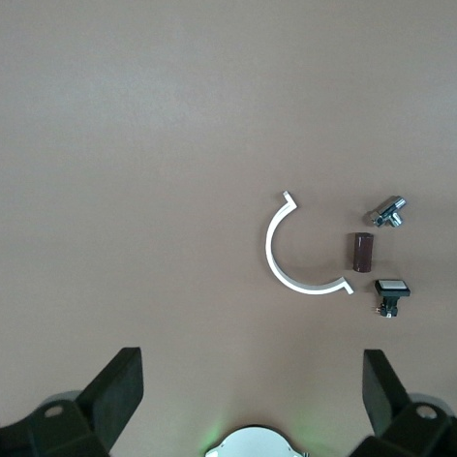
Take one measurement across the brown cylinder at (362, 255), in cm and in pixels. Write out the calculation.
Actual span: about 6.5 cm
Edge pixels: (362, 272), (364, 232)
Span in the image = sqrt((364 - 362)^2 + (272 - 232)^2) = 40 px
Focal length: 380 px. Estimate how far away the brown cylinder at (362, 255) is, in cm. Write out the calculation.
Distance = focal length * actual span / span in the image = 380 * 6.5 / 40 = 61.8 cm
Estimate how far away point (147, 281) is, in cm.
63.4
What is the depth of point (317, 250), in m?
0.626
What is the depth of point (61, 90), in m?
0.565
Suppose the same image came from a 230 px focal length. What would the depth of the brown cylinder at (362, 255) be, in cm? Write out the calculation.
Distance = focal length * actual span / span in the image = 230 * 6.5 / 40 = 37.4 cm
